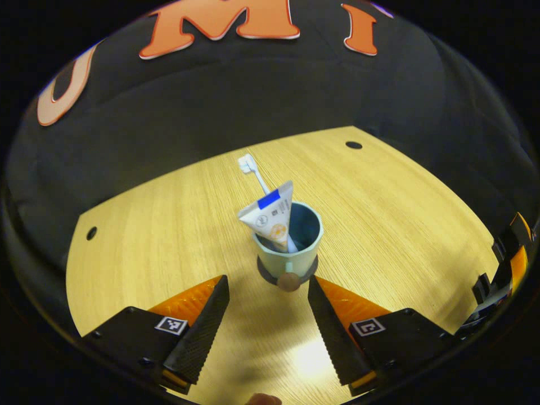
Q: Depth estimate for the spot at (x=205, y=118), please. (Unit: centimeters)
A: 33.6
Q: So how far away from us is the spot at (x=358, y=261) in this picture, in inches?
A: 8.7
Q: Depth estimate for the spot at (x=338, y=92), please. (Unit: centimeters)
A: 37.2
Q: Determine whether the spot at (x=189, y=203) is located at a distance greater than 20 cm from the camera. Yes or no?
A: Yes.
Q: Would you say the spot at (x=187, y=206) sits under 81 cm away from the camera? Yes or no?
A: Yes.
